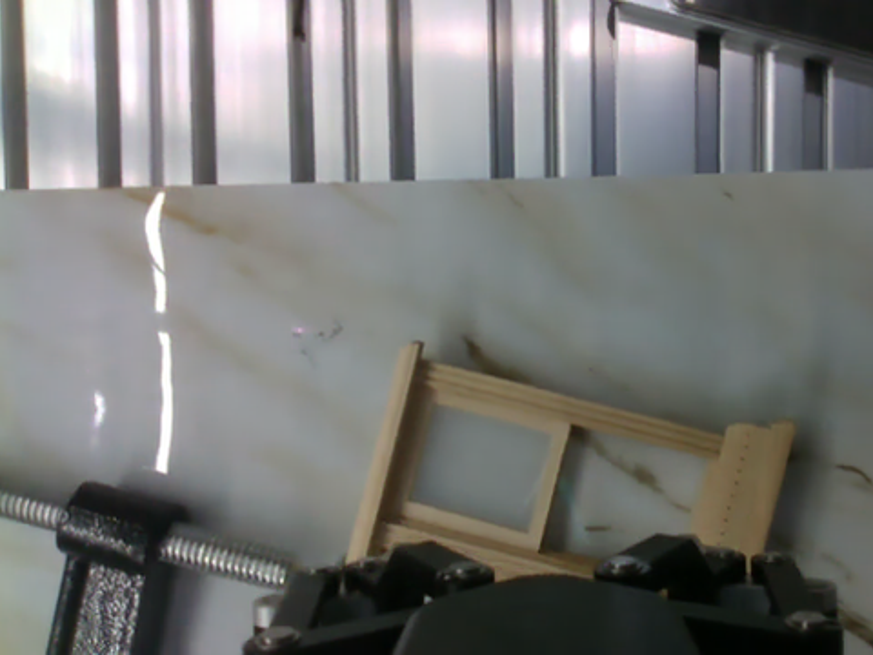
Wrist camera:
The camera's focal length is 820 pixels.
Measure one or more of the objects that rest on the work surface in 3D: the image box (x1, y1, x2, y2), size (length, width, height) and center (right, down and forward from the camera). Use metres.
- wooden frame: [347, 342, 795, 579]; [0.148, 0.078, 0.023]; [0.050, 0.059, 0.307] m

